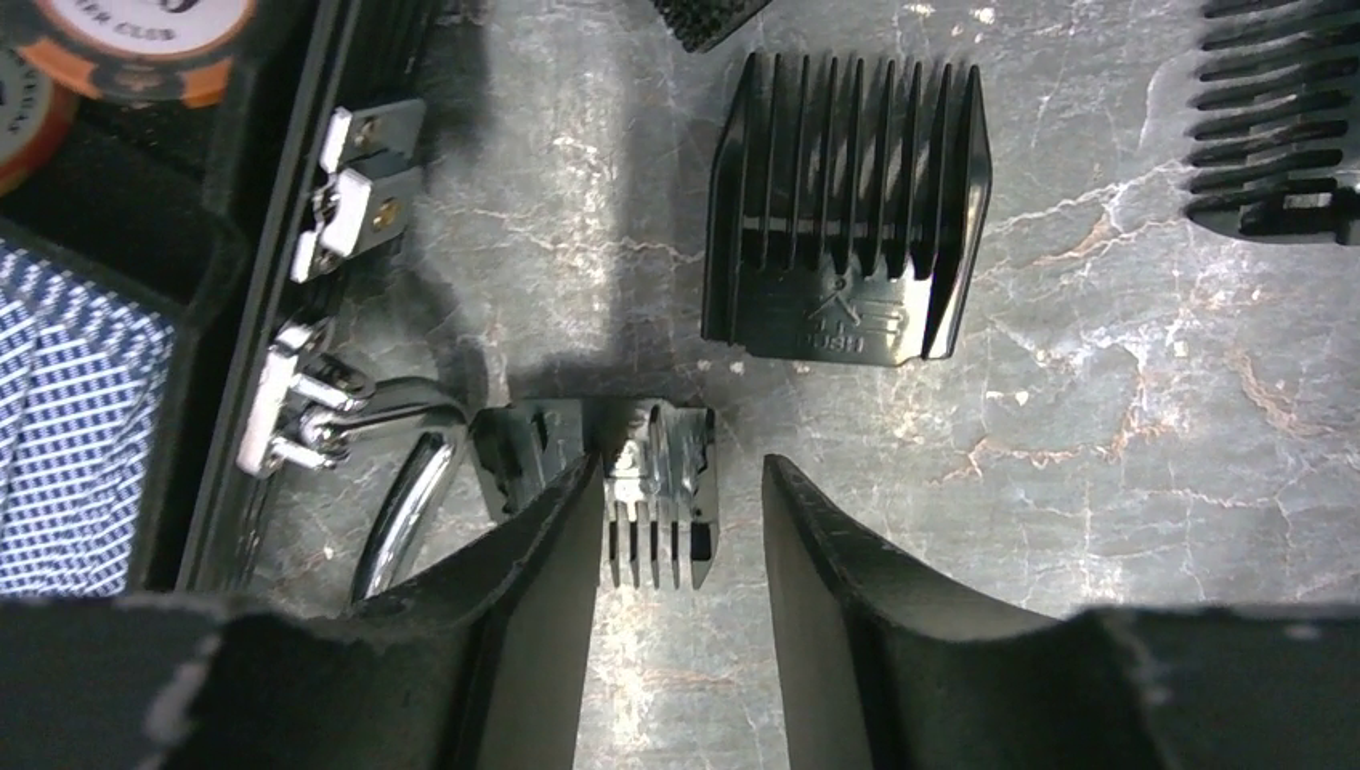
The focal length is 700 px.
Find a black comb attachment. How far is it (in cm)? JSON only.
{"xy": [852, 164], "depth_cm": 11.8}
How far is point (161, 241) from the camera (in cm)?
12.6
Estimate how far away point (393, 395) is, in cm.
13.4
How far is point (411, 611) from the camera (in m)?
0.071
